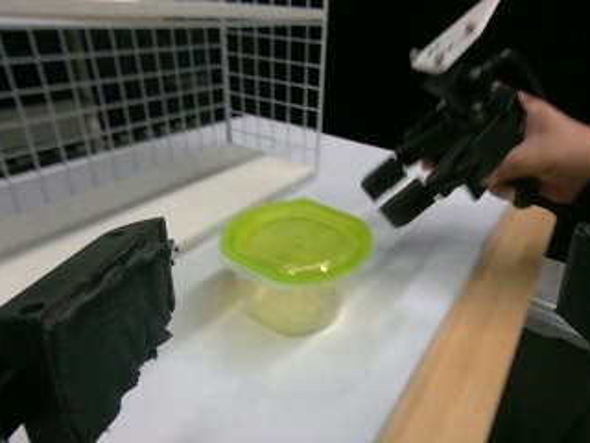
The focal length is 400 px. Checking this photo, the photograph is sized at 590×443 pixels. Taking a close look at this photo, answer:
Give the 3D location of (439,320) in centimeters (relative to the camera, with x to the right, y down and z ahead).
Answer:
(11.2, 7.6, 30.1)

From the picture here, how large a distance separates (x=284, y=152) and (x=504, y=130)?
36.5 centimetres

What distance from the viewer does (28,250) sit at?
1.123 ft

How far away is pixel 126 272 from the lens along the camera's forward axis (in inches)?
2.99

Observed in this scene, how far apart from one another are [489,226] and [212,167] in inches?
13.32

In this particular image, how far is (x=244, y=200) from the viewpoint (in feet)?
1.434

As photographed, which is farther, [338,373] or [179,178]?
[179,178]

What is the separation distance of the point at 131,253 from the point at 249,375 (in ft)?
0.652

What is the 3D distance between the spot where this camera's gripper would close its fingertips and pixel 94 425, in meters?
0.073

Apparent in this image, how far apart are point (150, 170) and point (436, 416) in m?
0.402

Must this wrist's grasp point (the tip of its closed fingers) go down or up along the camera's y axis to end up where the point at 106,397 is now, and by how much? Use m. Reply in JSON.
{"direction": "down", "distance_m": 0.022}

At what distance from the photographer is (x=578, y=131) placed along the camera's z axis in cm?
28.4

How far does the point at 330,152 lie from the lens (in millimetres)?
623

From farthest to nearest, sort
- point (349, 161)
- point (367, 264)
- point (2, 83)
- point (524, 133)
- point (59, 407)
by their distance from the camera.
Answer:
point (349, 161) → point (2, 83) → point (367, 264) → point (524, 133) → point (59, 407)

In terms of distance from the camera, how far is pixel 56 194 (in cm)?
44.2

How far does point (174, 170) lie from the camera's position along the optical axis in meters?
0.495

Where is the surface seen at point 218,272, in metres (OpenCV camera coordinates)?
(-0.065, 0.043, 0.348)

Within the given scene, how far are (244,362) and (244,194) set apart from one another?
0.729 ft

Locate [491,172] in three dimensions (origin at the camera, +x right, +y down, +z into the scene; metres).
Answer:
(0.143, -0.036, 0.279)

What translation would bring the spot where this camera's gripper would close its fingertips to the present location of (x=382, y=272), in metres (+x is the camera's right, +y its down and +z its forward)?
(0.060, 0.038, 0.242)

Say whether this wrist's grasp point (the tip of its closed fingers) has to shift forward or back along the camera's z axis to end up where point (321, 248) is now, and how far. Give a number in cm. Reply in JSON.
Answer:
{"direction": "forward", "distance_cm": 17.0}

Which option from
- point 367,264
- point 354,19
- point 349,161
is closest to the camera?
point 367,264

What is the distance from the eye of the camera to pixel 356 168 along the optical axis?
1.862 feet

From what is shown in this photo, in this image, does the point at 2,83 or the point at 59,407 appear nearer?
the point at 59,407

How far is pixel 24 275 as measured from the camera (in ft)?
1.031

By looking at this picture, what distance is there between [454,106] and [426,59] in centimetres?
4.2

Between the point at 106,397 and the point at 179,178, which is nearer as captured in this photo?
the point at 106,397
